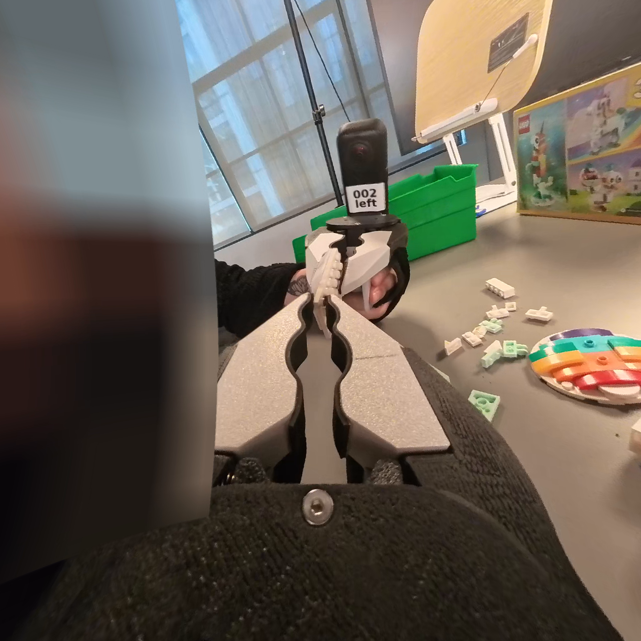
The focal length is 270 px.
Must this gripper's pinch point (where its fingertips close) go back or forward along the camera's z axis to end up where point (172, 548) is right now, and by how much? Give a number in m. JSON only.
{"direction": "back", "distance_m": 0.108}

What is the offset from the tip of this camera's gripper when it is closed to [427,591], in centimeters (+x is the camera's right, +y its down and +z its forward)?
(1.6, 5.4, -11.3)

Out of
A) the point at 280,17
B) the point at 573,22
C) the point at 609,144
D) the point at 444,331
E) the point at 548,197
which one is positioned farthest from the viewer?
the point at 280,17

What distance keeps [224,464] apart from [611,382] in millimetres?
202

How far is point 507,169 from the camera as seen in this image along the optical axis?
19.65 inches

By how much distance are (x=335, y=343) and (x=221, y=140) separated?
323.6 cm

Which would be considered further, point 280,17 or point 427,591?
point 280,17

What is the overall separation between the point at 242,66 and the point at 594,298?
3.21 meters

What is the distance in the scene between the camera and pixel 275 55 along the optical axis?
2311mm

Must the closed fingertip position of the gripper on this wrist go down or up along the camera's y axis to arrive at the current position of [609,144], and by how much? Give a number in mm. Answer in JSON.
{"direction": "up", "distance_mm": 167}

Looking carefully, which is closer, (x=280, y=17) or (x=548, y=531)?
(x=548, y=531)

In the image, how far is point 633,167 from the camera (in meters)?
0.26

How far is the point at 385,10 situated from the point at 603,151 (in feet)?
4.51

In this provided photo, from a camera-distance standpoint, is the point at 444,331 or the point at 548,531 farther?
the point at 444,331

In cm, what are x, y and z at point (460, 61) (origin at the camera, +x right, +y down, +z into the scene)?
(25.3, -46.6, 48.4)

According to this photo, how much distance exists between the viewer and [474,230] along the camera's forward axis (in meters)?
0.41

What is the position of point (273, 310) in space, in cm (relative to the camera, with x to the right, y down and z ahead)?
(-7.1, -1.5, 40.8)

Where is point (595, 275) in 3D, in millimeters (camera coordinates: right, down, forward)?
(246, -40, 241)

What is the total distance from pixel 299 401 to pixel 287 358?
0.02m

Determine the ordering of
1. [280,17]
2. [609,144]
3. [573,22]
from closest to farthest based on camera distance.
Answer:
[609,144] < [573,22] < [280,17]

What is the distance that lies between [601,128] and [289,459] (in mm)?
440

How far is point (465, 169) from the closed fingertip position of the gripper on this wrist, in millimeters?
383

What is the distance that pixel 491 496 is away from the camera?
0.180ft

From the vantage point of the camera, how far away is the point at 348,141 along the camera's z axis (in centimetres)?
24.2

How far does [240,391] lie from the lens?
79mm

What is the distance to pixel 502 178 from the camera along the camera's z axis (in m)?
0.67

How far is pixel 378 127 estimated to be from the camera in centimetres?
23.0
